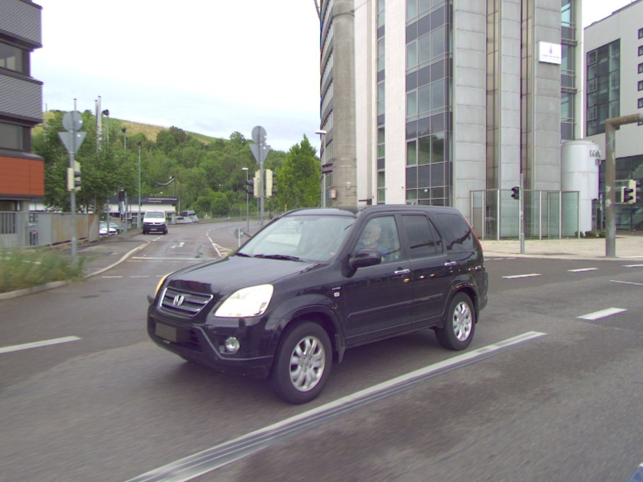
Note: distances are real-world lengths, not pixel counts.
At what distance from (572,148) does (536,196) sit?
5.55 m

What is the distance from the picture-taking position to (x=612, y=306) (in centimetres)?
916

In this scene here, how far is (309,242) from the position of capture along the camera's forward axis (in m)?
6.48

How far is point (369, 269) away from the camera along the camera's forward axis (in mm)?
4773

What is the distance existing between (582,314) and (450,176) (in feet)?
87.4

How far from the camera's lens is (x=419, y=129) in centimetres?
3645

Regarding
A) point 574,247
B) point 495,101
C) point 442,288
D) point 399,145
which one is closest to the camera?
point 442,288

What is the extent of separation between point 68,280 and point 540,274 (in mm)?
11710

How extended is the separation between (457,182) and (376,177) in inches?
384

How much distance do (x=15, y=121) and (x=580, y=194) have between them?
37.4 meters

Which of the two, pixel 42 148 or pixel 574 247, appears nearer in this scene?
pixel 574 247

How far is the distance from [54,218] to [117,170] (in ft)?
32.5

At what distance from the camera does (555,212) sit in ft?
120

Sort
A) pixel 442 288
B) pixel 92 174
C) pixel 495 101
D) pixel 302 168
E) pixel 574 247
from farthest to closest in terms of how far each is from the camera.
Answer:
pixel 302 168, pixel 495 101, pixel 92 174, pixel 574 247, pixel 442 288

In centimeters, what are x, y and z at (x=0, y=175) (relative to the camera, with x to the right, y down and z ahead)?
(-1589, -313, 2268)

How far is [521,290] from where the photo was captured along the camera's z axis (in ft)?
35.9

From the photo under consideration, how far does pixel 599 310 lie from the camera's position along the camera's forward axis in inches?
349

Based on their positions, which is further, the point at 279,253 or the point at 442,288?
the point at 442,288

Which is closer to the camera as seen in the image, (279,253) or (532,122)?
(279,253)

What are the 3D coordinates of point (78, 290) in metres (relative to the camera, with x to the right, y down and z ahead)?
(-5.02, 1.00, 9.75)

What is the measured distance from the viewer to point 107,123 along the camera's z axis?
36.3 m

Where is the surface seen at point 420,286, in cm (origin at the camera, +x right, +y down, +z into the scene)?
(101, 45, 534)

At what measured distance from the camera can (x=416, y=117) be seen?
36667mm
